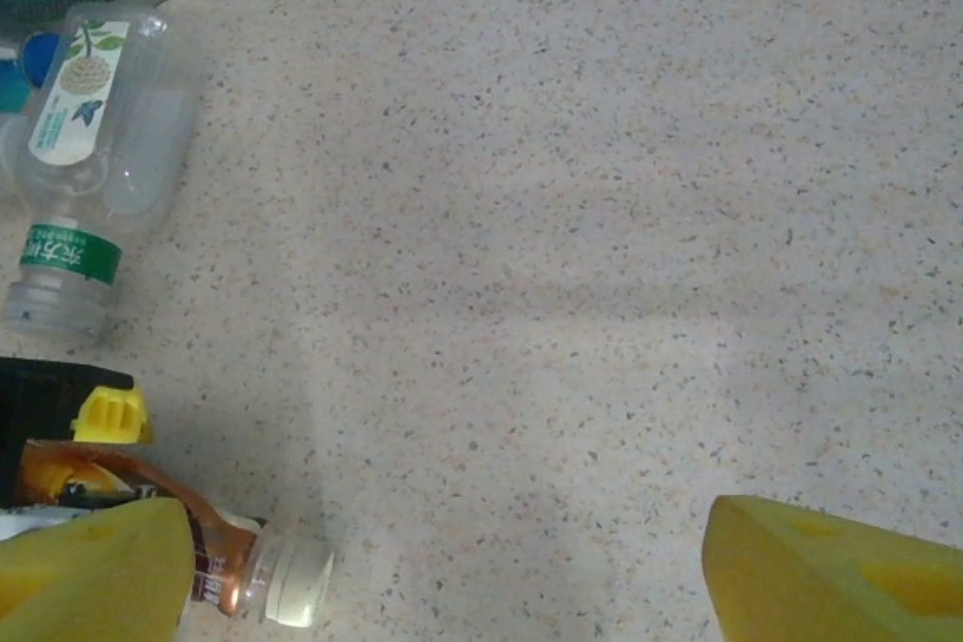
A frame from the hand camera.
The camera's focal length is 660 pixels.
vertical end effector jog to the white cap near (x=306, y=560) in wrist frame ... down: 5.1 inches
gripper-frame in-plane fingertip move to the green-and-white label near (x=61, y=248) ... left: 6.6 inches, down: 1.6 inches
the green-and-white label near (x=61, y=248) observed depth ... 11.3 inches
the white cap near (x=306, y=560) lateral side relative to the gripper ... left
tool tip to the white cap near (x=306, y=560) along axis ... 4.2 inches
